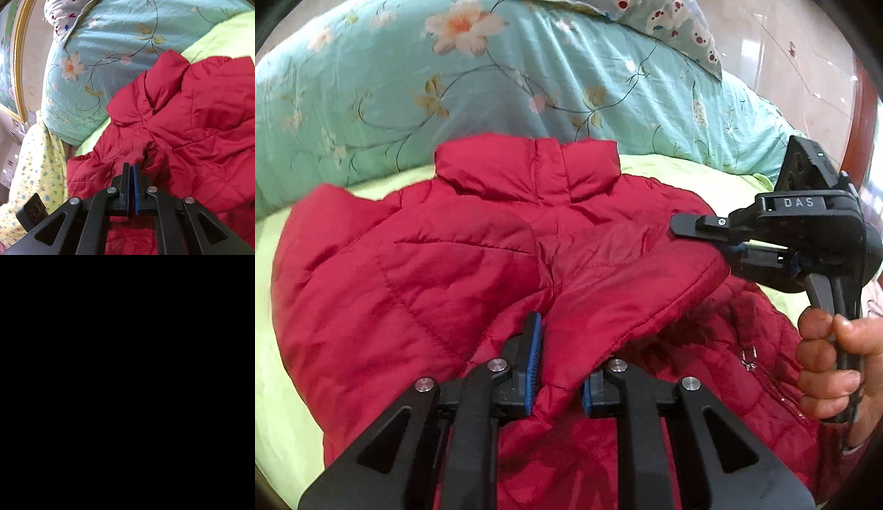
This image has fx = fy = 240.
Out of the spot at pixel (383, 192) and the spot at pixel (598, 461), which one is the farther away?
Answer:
The spot at pixel (383, 192)
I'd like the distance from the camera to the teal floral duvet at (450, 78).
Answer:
Roughly 252 mm
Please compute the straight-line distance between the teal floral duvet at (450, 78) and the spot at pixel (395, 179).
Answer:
Roughly 178 mm
